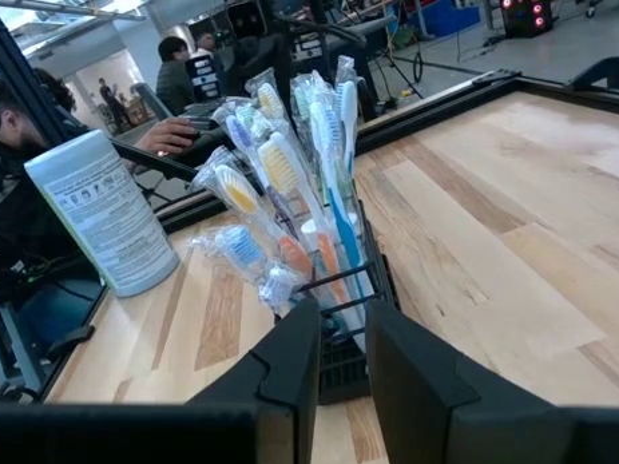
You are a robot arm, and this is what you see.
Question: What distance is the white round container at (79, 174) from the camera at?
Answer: 532 millimetres

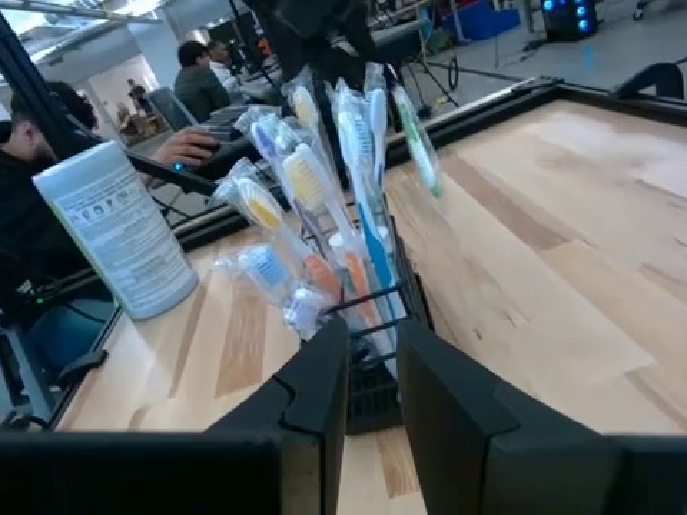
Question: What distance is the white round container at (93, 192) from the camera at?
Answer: 535 millimetres

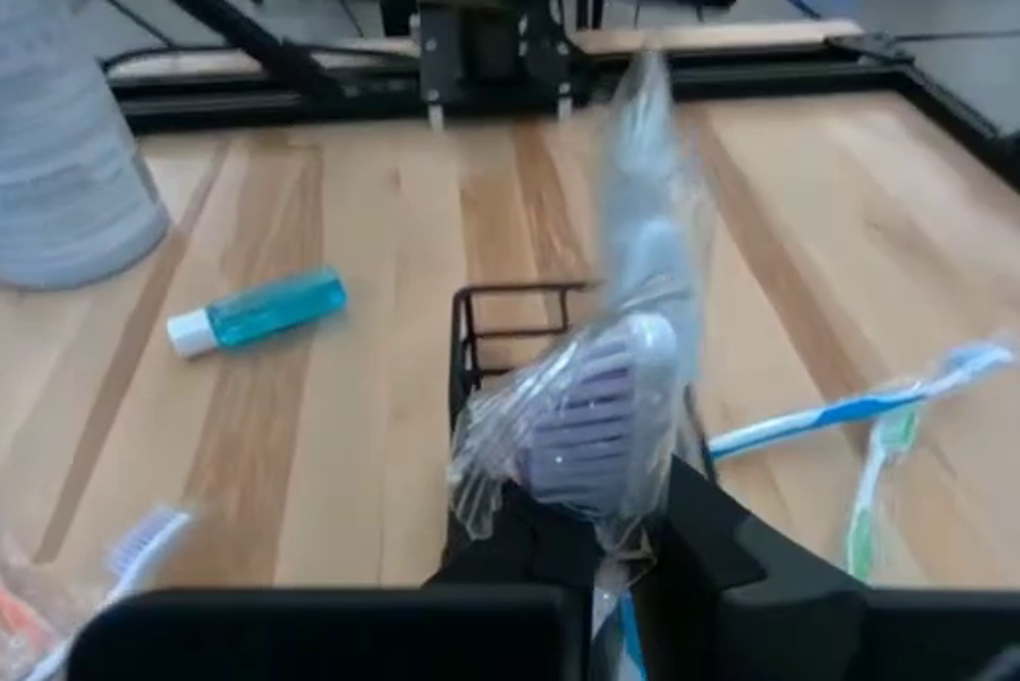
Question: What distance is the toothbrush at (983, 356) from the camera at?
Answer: 307 millimetres

